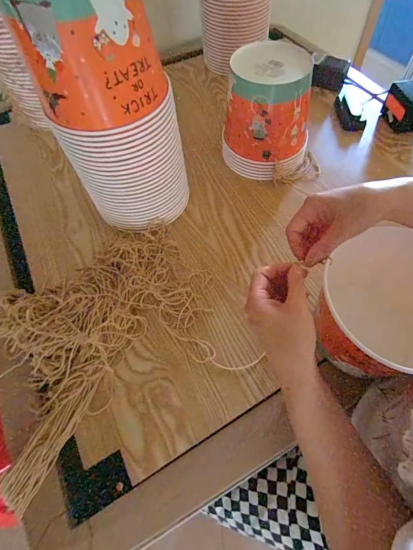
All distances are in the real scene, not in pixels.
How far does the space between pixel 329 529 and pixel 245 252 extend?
34.0 centimetres

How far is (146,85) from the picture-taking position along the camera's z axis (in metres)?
0.336

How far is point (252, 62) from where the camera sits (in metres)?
0.449

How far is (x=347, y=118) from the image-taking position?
0.596 meters

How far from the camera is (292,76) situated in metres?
0.426

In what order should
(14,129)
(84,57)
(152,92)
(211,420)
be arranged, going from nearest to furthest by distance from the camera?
(84,57) → (152,92) → (211,420) → (14,129)

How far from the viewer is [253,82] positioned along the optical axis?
416 millimetres

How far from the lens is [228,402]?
387mm

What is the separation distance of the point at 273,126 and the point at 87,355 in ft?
1.411

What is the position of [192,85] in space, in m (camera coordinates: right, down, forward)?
(-0.033, -0.460, 0.709)

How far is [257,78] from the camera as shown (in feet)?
1.416

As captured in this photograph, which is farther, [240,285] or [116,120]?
[240,285]

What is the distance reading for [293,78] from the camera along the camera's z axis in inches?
16.59

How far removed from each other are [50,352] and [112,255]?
15.6 cm

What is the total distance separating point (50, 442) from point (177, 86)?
716 millimetres

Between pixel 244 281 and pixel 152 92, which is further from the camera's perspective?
pixel 244 281

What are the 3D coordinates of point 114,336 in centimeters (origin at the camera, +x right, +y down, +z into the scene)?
(-11.7, 7.9, 41.3)

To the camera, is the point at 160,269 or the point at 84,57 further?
the point at 160,269

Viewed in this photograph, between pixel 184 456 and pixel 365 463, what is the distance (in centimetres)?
19.4

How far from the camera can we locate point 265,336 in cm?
41.8

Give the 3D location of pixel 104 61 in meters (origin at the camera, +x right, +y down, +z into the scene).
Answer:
(-0.100, -0.212, 0.295)

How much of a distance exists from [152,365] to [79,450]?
0.382 ft

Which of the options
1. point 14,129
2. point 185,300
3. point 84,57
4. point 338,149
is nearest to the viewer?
point 84,57
